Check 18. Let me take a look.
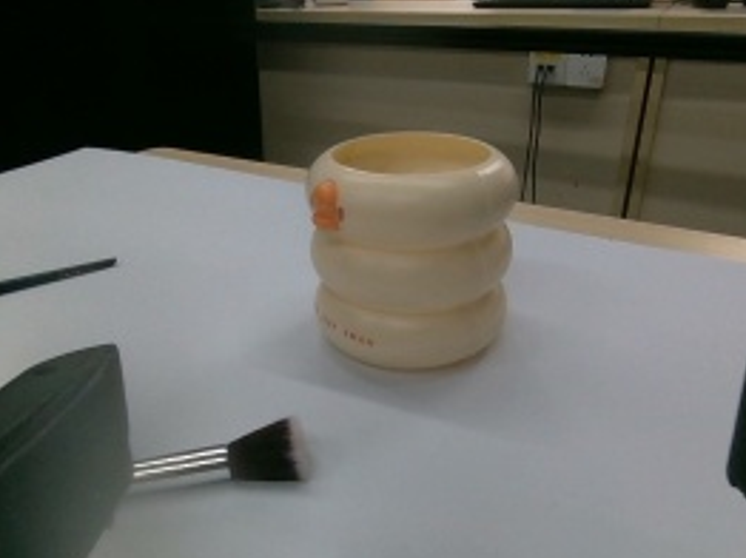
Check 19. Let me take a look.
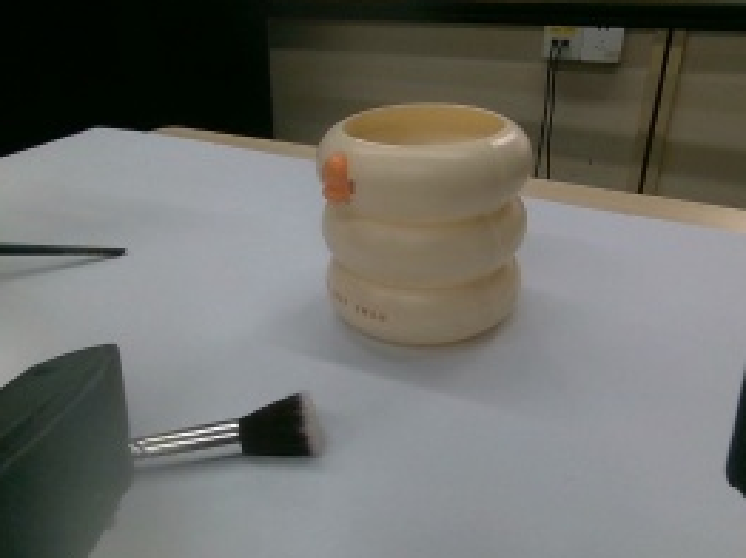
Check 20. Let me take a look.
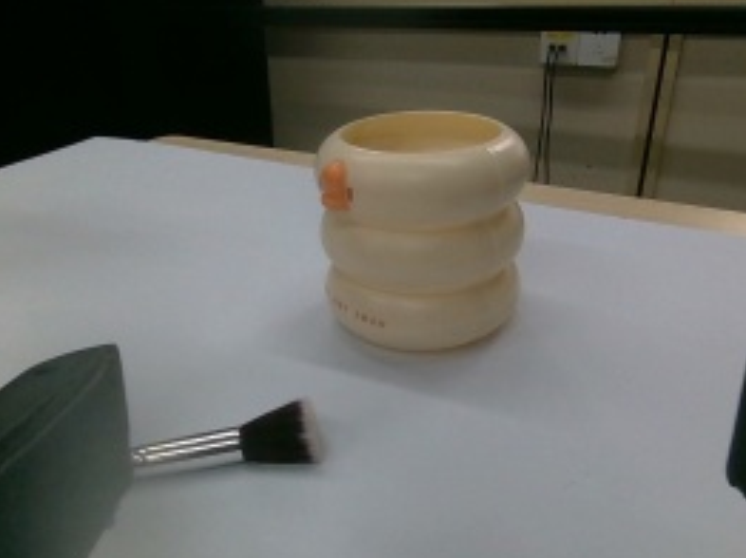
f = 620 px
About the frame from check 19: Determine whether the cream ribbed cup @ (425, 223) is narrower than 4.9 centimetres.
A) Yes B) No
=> B
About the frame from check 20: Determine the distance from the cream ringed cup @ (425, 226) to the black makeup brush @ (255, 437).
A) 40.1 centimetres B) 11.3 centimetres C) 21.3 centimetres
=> B
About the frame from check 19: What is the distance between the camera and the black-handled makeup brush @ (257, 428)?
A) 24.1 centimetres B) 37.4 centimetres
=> A
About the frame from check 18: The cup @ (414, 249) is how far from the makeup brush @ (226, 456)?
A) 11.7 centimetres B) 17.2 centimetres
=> A
